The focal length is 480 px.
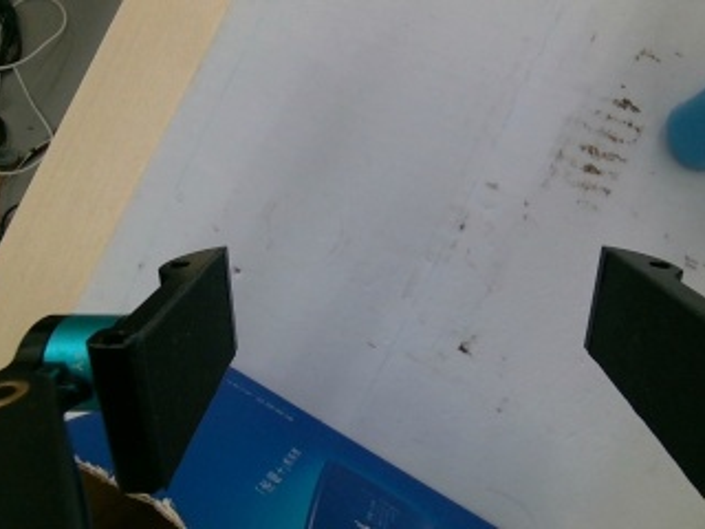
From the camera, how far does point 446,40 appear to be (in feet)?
1.00

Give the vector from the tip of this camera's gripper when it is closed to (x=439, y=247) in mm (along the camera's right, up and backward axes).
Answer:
(41, 18, -187)

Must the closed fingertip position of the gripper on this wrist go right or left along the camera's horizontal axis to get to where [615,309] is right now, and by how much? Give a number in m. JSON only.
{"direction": "right", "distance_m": 0.045}

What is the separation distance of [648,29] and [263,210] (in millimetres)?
268

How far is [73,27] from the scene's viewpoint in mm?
1135

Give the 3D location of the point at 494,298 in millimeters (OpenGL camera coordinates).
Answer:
(88, -21, -293)

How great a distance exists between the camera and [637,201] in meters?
0.28

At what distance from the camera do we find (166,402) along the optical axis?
77 millimetres

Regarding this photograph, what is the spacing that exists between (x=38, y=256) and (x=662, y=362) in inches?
15.89

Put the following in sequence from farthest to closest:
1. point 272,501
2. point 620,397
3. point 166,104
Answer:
point 166,104 → point 620,397 → point 272,501

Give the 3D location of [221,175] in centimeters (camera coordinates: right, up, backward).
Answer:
(-8.8, 6.0, -32.6)

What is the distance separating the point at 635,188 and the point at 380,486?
0.756 feet

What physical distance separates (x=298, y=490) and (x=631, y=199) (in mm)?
249

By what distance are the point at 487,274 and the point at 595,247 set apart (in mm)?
67

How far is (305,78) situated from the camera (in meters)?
0.32

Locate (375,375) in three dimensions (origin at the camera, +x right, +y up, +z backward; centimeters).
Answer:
(1.5, -7.0, -30.2)

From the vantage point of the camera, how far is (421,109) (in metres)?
0.31

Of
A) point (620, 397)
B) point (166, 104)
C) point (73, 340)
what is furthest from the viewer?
point (166, 104)

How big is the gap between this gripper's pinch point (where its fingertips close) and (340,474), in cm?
16.6

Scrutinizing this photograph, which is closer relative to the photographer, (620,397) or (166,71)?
(620,397)

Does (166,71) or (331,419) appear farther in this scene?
(166,71)

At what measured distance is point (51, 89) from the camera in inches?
44.69

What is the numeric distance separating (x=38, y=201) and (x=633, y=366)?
40.6cm

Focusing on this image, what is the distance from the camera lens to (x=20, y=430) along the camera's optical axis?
5.9cm

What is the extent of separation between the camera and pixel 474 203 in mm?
298

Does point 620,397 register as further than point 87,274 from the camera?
No

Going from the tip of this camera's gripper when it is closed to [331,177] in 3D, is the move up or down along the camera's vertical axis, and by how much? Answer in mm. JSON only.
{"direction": "up", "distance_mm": 64}
